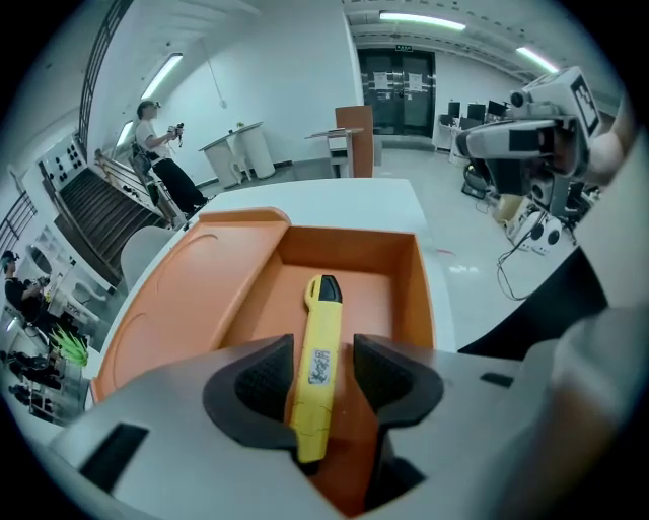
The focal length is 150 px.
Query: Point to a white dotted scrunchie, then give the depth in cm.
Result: not in frame
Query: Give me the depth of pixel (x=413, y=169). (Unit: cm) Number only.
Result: 235.0
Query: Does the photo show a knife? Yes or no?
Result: yes
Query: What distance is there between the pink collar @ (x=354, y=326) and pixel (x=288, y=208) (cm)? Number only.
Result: pink collar not visible
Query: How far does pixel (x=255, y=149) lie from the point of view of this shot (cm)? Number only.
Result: 177.4
